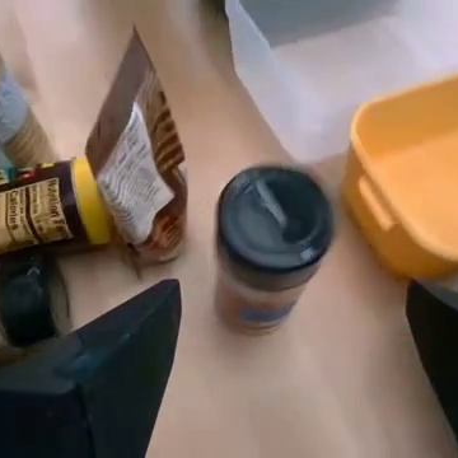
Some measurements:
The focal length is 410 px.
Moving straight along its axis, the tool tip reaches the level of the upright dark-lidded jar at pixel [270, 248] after 3.4 cm.
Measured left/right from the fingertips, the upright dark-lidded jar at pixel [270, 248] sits 0.6 cm left.
